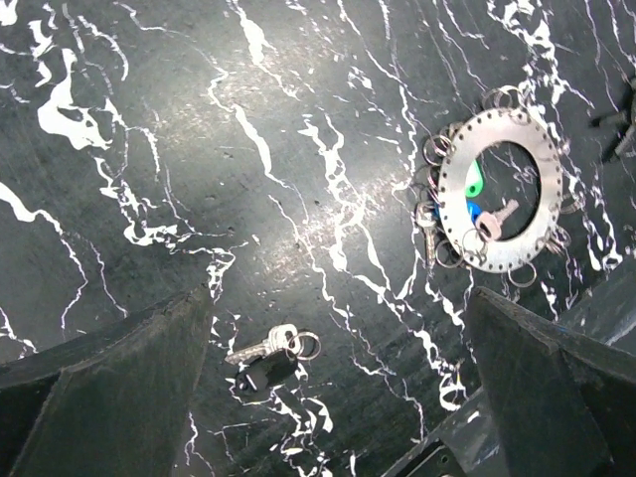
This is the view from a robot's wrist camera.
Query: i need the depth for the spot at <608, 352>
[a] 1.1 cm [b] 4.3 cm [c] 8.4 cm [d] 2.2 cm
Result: c
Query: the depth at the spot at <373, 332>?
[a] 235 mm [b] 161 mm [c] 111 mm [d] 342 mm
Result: d
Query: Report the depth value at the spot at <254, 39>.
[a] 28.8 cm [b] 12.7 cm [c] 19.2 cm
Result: a
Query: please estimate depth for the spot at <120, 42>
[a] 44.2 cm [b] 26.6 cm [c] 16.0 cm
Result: b
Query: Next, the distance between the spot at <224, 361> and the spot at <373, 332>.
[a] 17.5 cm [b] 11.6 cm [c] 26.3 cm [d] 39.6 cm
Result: b
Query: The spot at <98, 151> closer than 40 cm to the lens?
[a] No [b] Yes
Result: b
